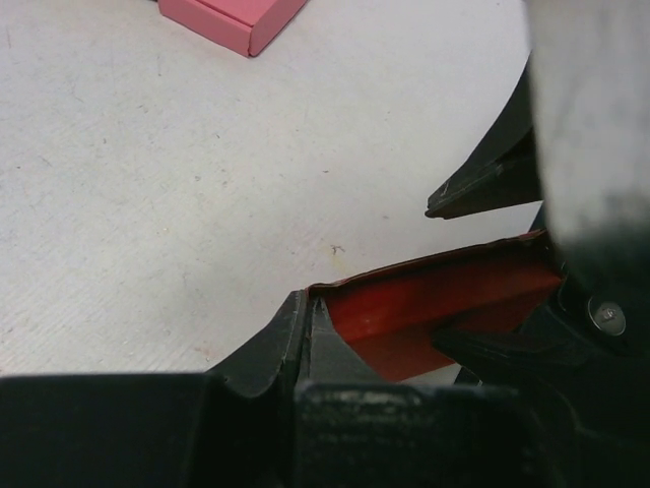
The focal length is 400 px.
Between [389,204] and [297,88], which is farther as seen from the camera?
[297,88]

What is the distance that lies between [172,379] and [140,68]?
31.2 cm

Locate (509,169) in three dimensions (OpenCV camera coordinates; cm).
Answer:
(5.5, -2.3, 11.6)

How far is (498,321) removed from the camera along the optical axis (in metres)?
0.174

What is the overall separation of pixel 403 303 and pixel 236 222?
13.4 cm

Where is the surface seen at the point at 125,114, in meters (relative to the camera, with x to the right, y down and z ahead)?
(-0.133, -0.090, 0.266)

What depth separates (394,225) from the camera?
0.908 feet

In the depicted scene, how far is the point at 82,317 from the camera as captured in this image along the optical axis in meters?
0.209

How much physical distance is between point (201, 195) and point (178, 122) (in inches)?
2.38

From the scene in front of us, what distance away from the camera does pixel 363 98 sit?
0.322m

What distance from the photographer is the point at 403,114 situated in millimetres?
324

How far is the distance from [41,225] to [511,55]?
0.424m

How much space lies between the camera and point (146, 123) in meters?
0.267

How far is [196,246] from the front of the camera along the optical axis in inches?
9.40

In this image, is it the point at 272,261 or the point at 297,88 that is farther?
the point at 297,88

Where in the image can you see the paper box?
(437,306)

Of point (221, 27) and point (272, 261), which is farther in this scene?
point (221, 27)

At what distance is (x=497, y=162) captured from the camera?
4.63 inches
